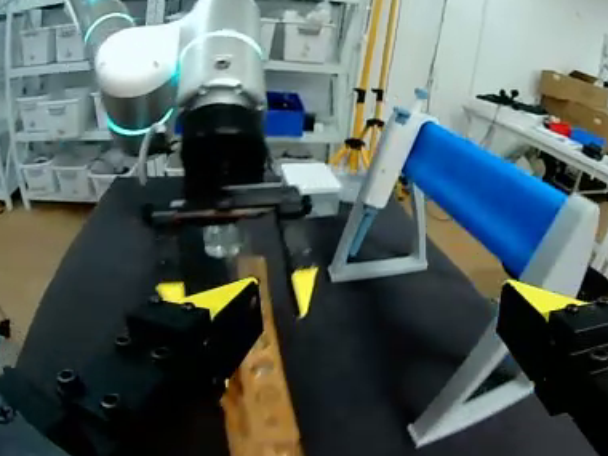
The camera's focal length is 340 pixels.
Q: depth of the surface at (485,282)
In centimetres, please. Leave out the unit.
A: 164.5
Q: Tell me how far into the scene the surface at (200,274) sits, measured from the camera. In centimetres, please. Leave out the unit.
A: 51.6
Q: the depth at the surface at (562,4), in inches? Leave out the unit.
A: 81.1
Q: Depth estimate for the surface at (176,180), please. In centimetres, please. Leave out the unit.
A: 79.3
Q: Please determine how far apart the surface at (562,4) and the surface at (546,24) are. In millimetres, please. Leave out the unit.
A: 374
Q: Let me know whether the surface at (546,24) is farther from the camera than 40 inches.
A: Yes
